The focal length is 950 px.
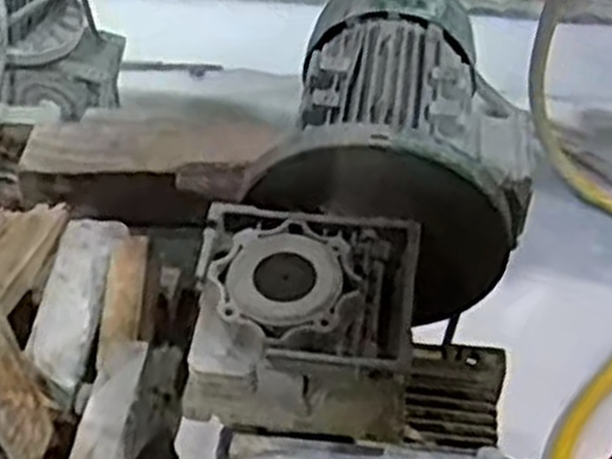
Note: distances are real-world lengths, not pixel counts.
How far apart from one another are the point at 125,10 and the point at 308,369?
1847mm

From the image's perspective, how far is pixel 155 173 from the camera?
1043mm

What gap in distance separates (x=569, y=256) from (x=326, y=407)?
110.3 centimetres

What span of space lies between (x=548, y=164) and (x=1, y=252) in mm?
1090

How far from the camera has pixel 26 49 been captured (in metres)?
1.401

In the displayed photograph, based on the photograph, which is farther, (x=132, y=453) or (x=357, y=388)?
(x=132, y=453)

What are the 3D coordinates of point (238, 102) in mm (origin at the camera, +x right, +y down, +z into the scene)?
(-140, -266, 1974)

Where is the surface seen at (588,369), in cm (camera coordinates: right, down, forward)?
(48.2, 23.7, 162.1)

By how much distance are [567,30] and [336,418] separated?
1631mm

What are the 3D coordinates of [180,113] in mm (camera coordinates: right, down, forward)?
(-260, -242, 1966)

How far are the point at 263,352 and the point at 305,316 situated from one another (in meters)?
0.034

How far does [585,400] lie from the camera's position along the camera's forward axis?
5.253 feet

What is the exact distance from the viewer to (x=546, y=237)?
1.614 meters

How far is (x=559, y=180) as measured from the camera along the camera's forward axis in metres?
1.698

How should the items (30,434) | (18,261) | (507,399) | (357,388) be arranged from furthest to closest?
1. (507,399)
2. (18,261)
3. (30,434)
4. (357,388)

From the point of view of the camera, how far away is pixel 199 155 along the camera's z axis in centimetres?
109.0

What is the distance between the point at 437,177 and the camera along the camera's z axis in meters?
0.617

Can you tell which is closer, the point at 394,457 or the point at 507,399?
the point at 394,457

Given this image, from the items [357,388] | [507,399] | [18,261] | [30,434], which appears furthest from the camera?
[507,399]

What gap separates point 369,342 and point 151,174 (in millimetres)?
512

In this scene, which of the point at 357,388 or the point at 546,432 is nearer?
the point at 357,388

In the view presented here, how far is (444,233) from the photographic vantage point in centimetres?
64.4

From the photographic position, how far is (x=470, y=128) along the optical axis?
693mm
